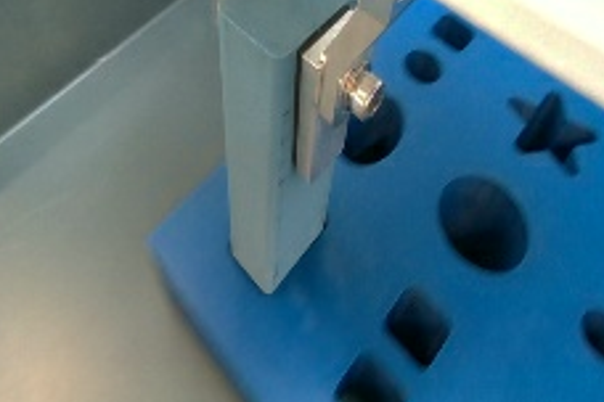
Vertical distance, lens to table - 22.1 cm
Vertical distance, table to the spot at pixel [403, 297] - 4.5 cm
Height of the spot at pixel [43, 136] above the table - 0.0 cm
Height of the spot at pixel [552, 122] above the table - 4.0 cm
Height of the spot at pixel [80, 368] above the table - 0.0 cm
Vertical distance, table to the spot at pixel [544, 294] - 4.8 cm
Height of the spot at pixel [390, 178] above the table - 4.9 cm
